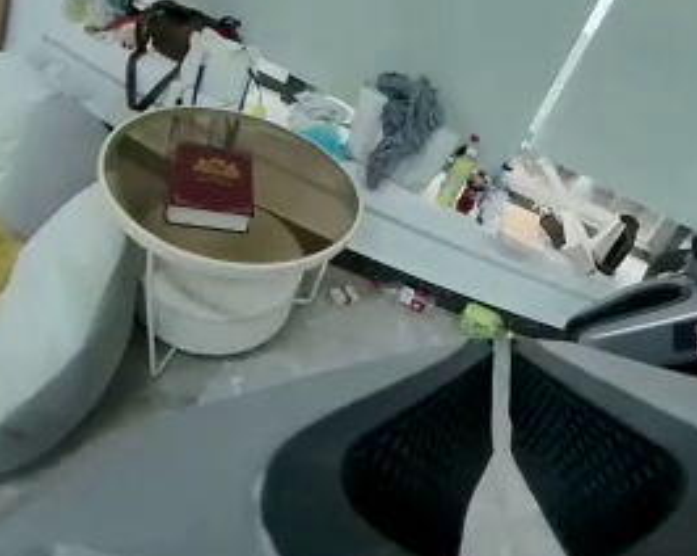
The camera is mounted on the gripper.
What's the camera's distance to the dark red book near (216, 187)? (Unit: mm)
864 mm
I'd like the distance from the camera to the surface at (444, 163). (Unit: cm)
129.9 cm
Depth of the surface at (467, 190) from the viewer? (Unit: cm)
132.6 cm
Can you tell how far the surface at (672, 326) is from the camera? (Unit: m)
0.183 m
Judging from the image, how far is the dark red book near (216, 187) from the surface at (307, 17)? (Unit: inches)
32.9 in
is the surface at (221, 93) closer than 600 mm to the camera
no
